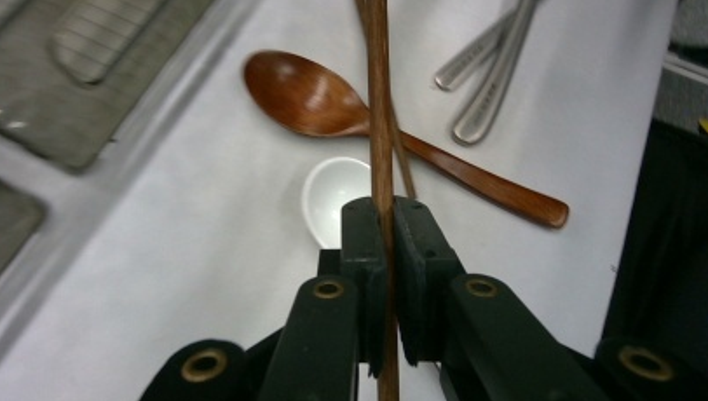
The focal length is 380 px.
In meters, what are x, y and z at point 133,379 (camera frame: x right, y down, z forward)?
(-0.095, 0.077, 0.161)

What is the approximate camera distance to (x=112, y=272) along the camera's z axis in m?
0.17

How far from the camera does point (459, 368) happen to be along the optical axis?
0.226 feet

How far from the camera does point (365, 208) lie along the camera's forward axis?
101 mm

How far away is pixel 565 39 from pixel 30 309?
0.32m

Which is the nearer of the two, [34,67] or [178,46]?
[34,67]

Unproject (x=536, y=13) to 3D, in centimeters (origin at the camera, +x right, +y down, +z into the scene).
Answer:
(11.6, -12.0, 24.2)

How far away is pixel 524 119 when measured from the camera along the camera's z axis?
0.711 ft

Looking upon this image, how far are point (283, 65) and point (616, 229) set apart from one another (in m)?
0.19

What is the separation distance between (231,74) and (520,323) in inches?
7.88

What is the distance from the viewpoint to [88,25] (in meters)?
0.15

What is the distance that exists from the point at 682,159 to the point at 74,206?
1.256 feet

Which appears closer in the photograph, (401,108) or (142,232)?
(142,232)

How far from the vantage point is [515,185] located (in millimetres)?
196

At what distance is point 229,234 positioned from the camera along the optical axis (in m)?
0.18

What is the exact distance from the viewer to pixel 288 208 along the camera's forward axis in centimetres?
19.0

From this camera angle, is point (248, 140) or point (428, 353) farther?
point (248, 140)
